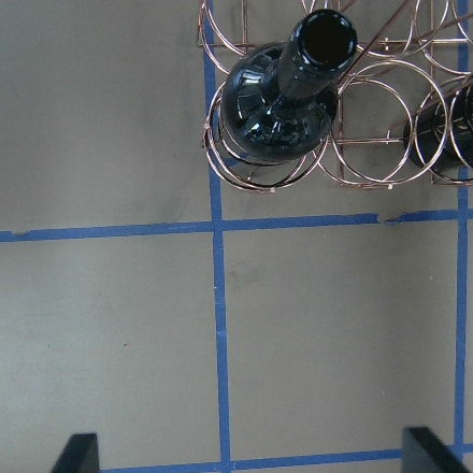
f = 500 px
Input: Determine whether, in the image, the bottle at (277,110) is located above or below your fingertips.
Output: above
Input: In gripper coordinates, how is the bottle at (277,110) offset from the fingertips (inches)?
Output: 1.0 inches right, 5.1 inches up and 5.2 inches forward
